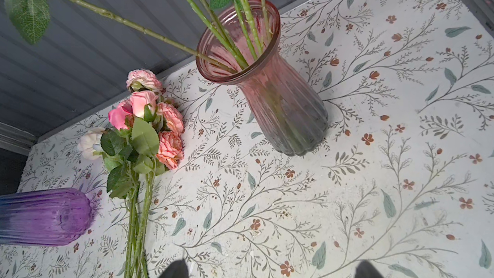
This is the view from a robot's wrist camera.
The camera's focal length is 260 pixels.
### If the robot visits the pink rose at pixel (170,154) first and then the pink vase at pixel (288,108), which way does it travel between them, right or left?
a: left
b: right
b

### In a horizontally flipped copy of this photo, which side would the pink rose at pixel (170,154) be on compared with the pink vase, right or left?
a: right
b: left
a

